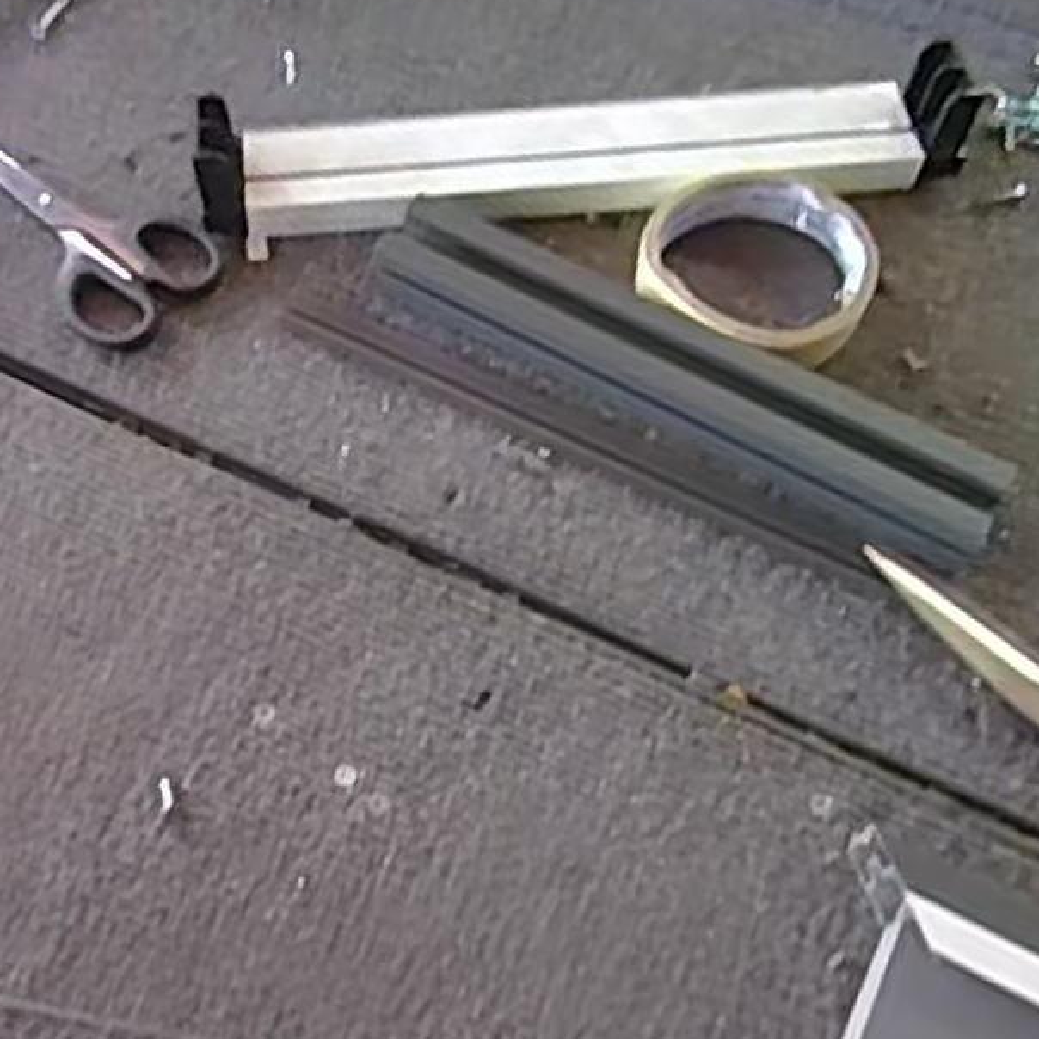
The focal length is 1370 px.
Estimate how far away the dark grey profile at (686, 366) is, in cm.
51.1
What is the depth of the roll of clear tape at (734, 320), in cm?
52.4
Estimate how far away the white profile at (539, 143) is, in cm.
55.8
